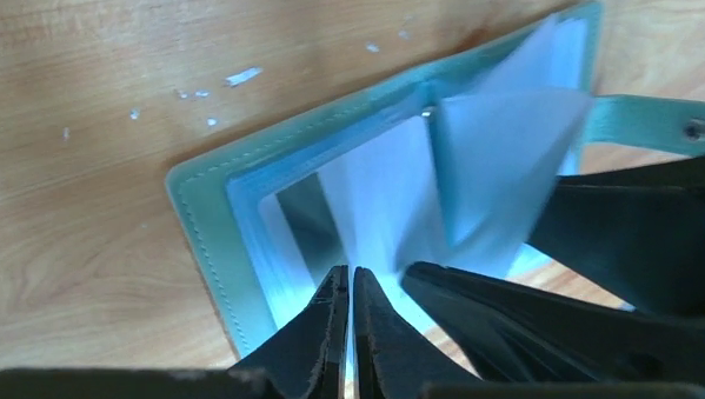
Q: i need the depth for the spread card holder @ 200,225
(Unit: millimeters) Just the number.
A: 133
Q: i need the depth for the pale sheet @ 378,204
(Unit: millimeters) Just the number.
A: 155
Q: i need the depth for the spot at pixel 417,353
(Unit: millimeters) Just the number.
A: 85
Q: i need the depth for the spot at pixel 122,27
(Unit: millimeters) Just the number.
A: 106
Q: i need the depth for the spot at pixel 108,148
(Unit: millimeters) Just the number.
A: 114
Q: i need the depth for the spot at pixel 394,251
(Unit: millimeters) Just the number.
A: 166
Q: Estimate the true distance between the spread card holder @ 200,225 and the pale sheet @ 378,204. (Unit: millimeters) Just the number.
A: 53
